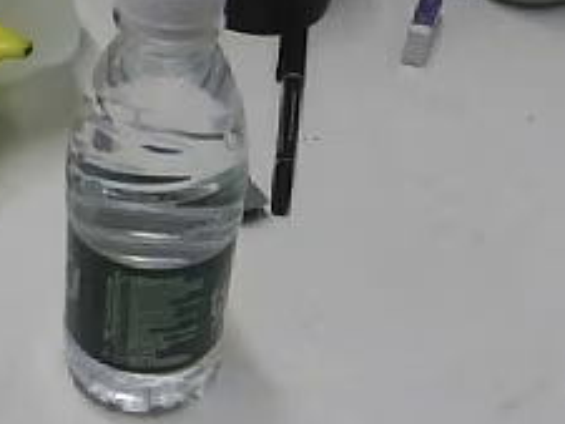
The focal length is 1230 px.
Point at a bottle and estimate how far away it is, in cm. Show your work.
Position in the image: (151, 181)
Edge pixels: (66, 174), (247, 174)
Size in the image = 247 - 66 = 181 px
Real size ~ 5.7 cm
Depth = focal length * real size / size in the image = 1230 * 5.7 / 181 = 38.7 cm
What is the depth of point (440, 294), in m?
0.51
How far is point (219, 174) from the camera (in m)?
0.38
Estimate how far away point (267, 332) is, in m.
0.49
